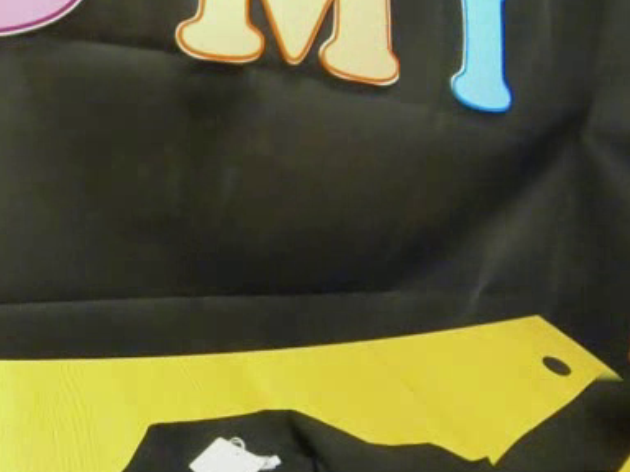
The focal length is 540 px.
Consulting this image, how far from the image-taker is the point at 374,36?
0.674 metres

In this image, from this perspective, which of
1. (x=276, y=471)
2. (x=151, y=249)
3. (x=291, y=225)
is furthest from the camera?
(x=291, y=225)

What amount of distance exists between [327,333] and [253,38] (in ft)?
1.626

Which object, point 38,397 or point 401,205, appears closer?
point 38,397

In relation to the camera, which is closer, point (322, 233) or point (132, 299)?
point (132, 299)

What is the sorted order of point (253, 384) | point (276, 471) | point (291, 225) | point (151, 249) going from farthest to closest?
1. point (291, 225)
2. point (151, 249)
3. point (253, 384)
4. point (276, 471)

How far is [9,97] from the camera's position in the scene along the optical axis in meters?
0.452

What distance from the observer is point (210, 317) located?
68.8 centimetres

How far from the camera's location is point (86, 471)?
1.010 ft

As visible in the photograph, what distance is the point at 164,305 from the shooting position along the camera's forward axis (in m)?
0.641

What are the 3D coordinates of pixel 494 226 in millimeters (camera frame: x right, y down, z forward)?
(346, -20, 935)

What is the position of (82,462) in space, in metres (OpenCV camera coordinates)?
(-0.151, 0.188, 0.314)

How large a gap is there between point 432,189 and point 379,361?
1.091ft

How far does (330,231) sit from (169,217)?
0.785ft

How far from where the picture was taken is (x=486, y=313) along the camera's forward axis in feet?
3.362

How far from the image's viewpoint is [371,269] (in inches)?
31.68

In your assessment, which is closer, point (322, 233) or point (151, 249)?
point (151, 249)

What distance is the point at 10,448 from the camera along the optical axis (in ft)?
0.977

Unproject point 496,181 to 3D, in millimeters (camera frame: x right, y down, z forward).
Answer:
(338, -106, 893)

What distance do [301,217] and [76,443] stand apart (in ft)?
1.470

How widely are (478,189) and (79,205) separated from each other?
0.648 m

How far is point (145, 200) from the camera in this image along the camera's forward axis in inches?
22.61

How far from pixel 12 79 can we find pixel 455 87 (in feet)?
2.074
